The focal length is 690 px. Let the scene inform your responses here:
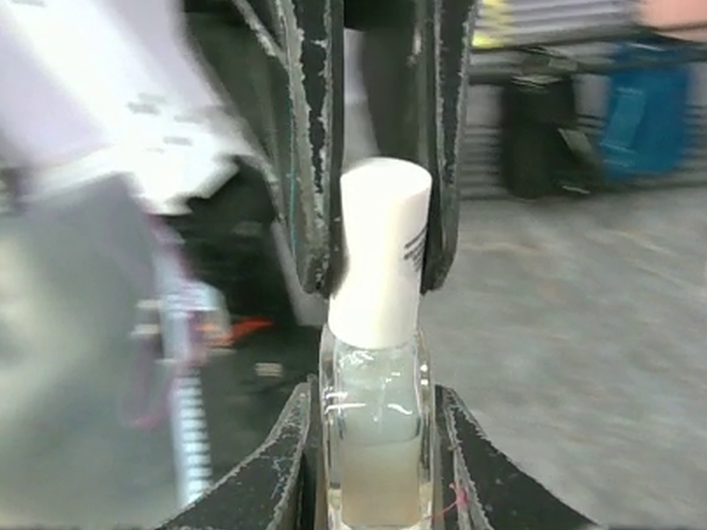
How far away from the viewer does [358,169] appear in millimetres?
114

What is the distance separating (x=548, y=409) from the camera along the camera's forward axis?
49.1 centimetres

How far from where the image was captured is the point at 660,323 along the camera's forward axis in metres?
0.513

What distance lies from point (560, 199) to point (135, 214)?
1.427 feet

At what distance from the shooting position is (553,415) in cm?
48.7

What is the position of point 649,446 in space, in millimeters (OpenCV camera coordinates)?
(205, 125, 455)

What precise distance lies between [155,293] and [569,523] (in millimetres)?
619

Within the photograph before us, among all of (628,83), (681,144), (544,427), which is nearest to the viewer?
(544,427)

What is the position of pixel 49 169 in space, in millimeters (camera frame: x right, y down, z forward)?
(-350, -109, 822)

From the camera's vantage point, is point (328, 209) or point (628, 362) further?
point (628, 362)

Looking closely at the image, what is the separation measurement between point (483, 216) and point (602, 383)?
7.77 inches

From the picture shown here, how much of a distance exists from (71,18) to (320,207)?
0.389m

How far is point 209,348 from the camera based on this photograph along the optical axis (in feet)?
1.954

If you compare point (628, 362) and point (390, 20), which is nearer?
point (390, 20)

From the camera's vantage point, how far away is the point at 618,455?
456 millimetres

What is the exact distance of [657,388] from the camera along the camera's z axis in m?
0.481

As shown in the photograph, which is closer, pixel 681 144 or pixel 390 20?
pixel 390 20

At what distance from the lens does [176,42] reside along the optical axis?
29.80 inches

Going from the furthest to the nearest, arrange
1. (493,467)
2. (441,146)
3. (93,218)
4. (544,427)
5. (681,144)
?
(93,218)
(681,144)
(544,427)
(441,146)
(493,467)

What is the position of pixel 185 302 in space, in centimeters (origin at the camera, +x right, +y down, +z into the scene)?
(-15.4, 3.5, 64.1)

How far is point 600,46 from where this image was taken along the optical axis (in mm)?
537

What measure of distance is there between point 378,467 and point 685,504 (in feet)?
1.279

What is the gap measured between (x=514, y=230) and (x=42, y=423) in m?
0.441
